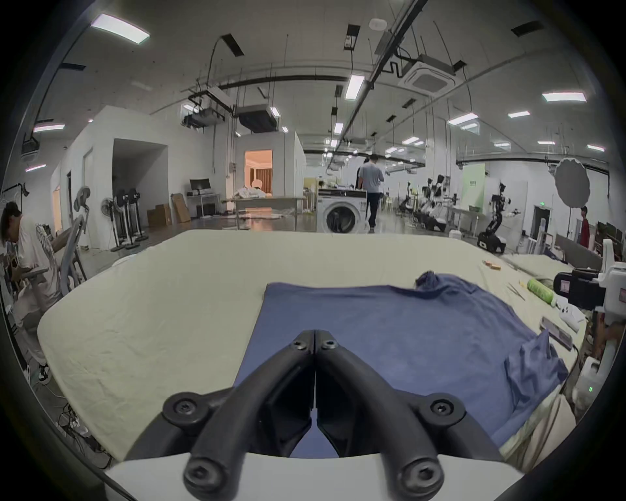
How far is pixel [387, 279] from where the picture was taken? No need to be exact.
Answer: ~2 feet
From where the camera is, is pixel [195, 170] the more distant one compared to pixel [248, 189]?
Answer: yes
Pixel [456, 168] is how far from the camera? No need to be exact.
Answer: ~18 feet
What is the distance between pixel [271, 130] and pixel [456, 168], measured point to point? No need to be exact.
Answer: ~24 feet
